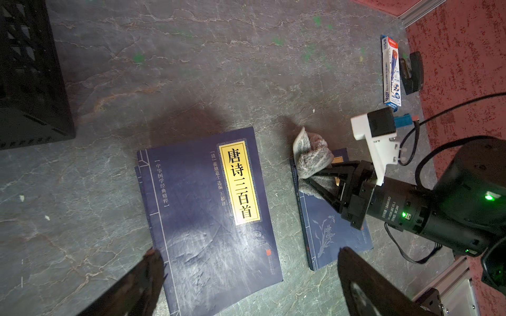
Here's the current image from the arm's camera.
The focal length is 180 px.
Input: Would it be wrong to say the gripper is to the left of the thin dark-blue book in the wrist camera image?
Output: no
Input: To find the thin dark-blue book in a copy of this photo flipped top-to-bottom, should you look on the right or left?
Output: right
